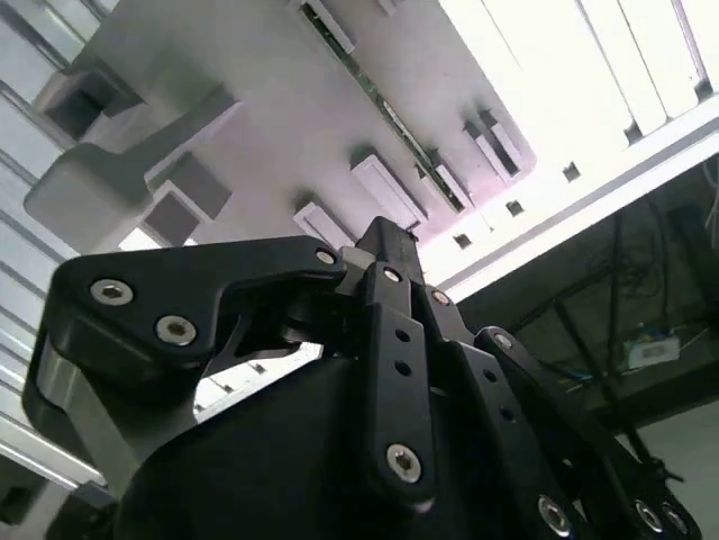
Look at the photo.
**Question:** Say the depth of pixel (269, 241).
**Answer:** 11.1 cm or so.

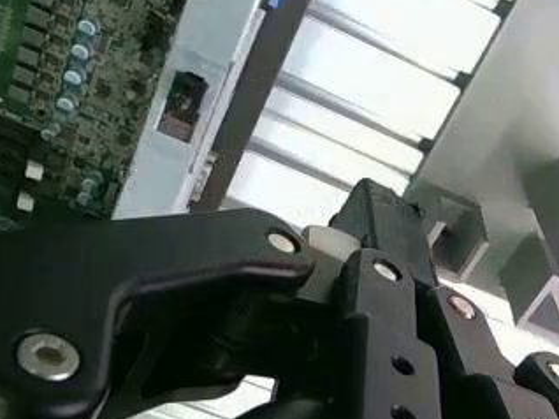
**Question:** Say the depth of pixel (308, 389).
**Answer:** 10.7 cm or so.

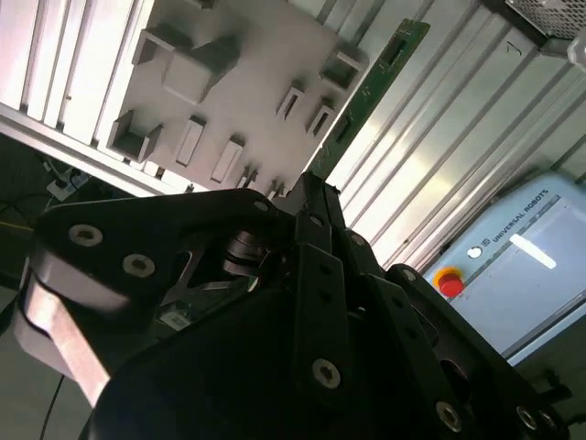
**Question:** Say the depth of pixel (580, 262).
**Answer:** 45.8 cm or so.

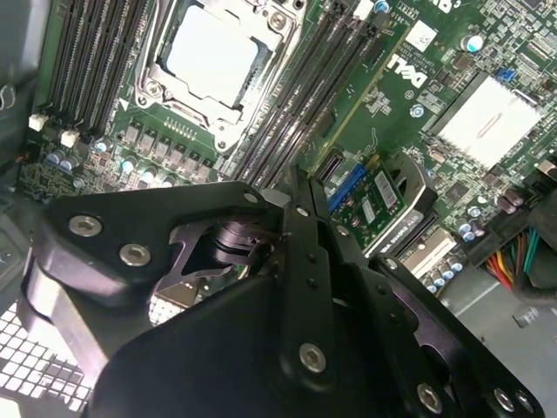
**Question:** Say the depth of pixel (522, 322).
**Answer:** 21.3 cm or so.

